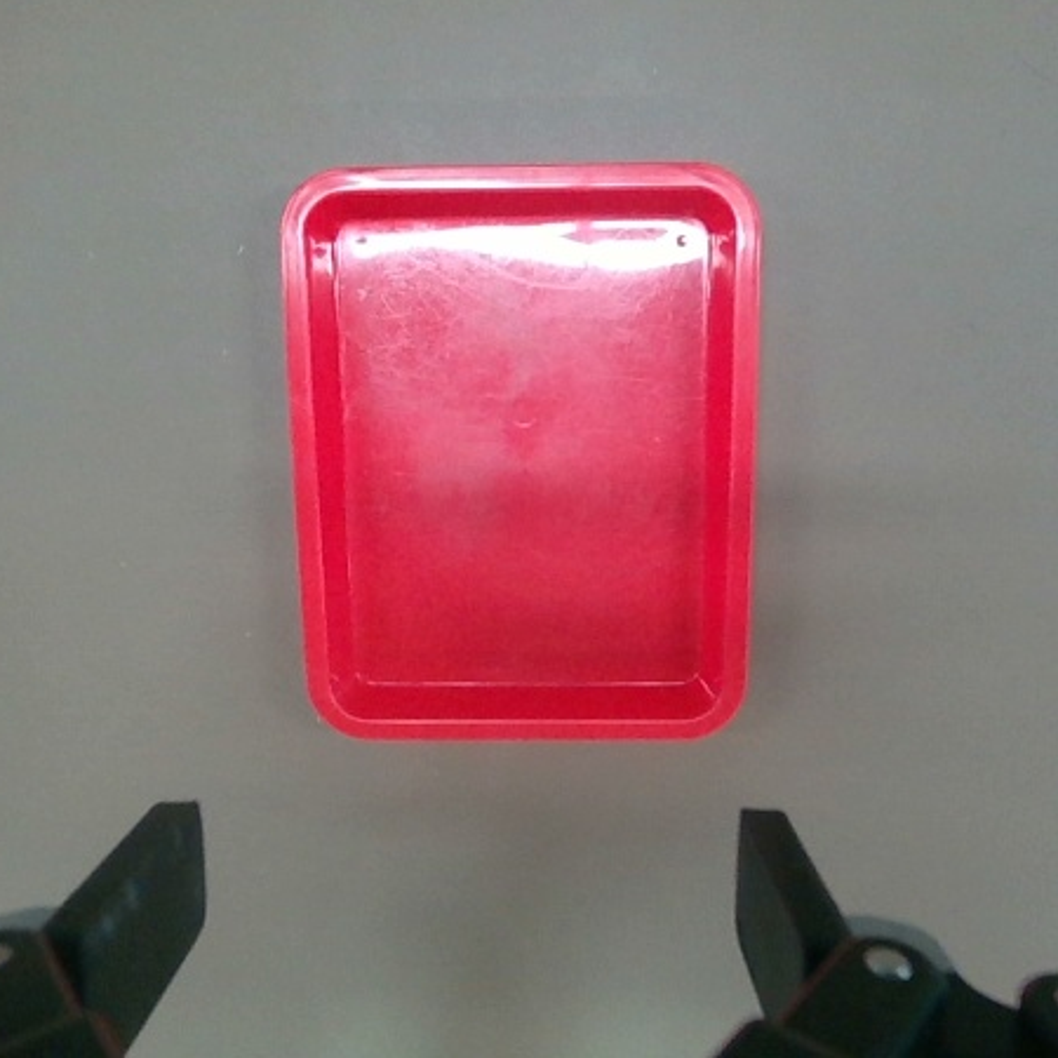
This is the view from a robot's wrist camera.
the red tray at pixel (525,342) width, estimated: 26 centimetres
